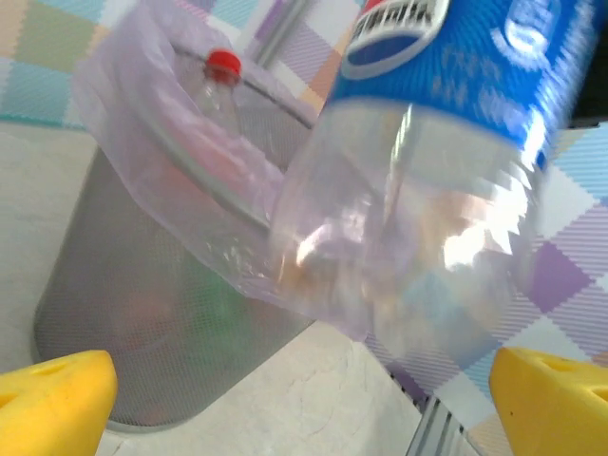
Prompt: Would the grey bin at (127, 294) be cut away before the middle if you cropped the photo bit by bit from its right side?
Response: no

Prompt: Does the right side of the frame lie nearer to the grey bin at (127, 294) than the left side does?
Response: no

